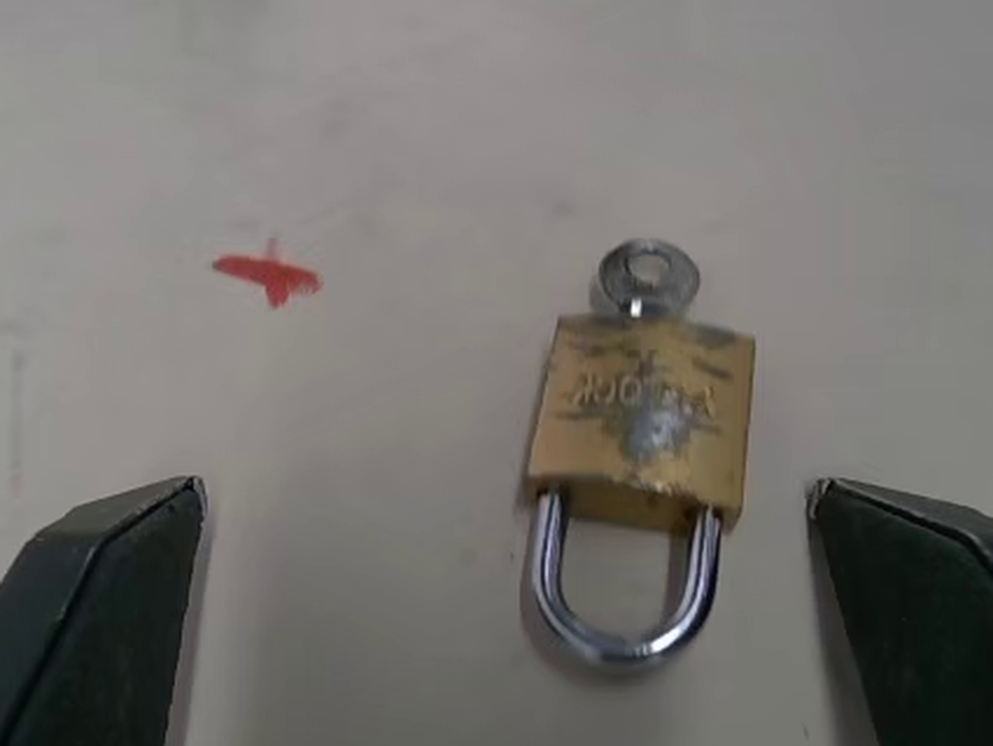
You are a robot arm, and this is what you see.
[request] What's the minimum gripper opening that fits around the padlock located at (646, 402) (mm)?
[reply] 23
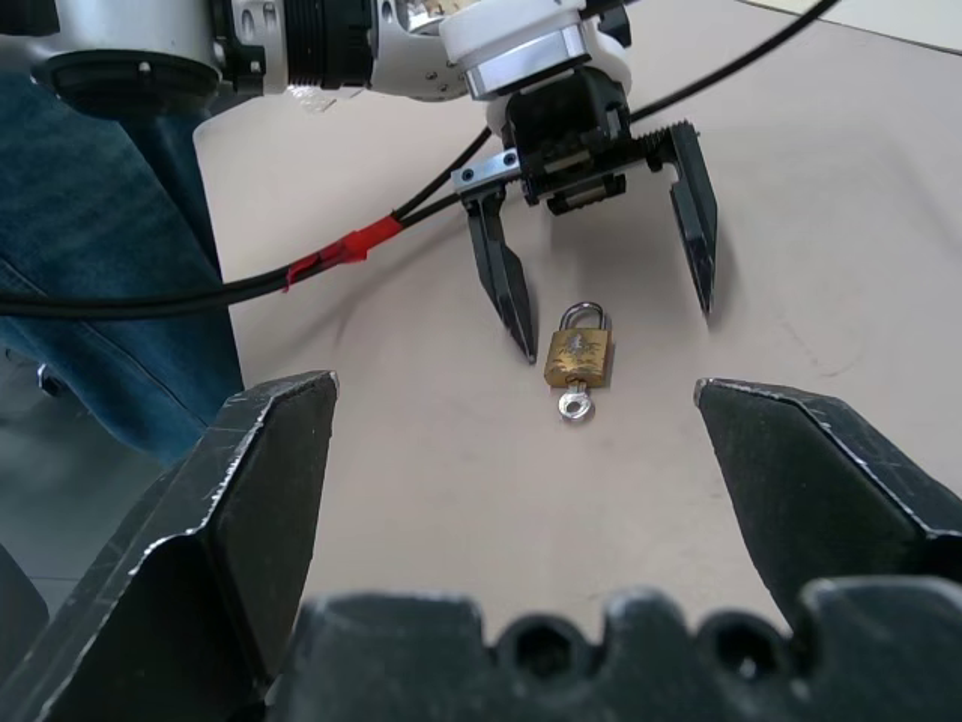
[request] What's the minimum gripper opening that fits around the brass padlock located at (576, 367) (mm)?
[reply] 23
